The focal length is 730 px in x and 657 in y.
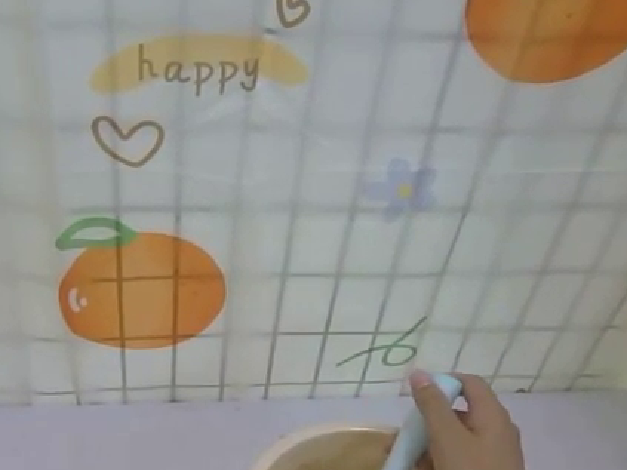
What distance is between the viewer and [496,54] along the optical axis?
0.582 meters

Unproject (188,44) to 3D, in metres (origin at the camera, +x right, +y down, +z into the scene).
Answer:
(-0.093, -0.154, 0.536)

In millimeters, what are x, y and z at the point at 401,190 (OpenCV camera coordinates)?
(73, -42, 646)

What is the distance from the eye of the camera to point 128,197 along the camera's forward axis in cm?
61.2

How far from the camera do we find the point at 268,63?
0.555 m

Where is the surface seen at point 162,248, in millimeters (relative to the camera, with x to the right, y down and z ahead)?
(-138, 13, 654)

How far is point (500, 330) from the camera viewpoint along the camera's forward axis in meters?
0.800

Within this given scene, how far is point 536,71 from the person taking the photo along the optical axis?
0.598m

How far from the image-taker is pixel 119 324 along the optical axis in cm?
70.4

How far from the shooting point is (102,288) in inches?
26.34

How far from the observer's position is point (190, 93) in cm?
55.7

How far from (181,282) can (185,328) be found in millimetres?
70

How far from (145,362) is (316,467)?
24.5cm

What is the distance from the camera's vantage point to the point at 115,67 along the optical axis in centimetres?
53.6
